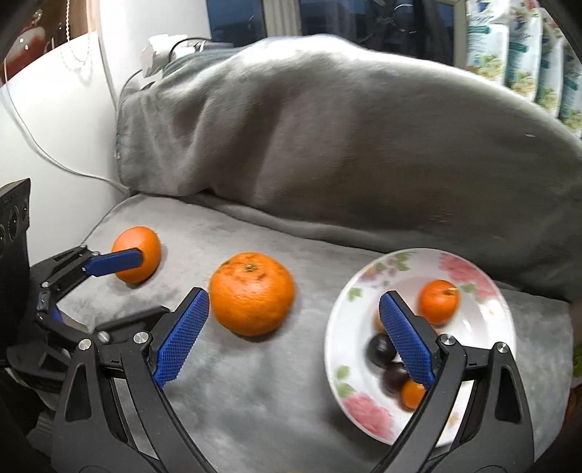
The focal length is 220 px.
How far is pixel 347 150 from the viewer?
0.169m

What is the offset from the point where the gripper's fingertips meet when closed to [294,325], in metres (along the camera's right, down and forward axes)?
(0.001, 0.048, 0.057)

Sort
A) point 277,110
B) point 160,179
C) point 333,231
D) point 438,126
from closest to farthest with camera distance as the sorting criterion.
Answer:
point 438,126
point 277,110
point 333,231
point 160,179

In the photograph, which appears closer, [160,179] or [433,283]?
[433,283]

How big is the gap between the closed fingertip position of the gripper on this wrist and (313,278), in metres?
0.092

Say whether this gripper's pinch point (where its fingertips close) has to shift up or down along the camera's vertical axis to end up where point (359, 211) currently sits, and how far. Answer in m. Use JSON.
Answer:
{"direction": "up", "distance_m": 0.054}

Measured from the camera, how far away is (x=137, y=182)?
0.337 meters

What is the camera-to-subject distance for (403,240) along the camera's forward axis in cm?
21.9

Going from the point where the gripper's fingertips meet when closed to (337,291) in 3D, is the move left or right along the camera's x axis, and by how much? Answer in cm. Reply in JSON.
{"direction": "right", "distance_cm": 4.2}

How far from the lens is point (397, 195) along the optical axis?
183mm

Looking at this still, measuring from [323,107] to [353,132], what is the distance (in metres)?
0.032

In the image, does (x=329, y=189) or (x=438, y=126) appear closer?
(x=438, y=126)

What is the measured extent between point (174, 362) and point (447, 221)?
233 millimetres

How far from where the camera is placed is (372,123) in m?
0.145

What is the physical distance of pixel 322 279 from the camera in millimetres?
217

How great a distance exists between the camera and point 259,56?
16.1 cm

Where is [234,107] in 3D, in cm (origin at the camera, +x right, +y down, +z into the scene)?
(-5.5, -11.7, 18.7)

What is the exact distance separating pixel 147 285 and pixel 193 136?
0.188 meters

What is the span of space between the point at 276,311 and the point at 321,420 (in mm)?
98

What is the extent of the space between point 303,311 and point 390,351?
87 mm

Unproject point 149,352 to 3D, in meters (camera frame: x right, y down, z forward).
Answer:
(-0.054, 0.046, 0.062)

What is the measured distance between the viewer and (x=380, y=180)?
179 millimetres

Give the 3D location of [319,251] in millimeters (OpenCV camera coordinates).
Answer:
(30, 24, 242)

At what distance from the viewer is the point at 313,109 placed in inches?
6.42

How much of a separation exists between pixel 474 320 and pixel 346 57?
25.1 cm

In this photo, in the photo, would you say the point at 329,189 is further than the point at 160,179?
No

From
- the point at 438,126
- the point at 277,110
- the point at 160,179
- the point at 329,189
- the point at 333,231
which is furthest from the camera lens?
the point at 160,179
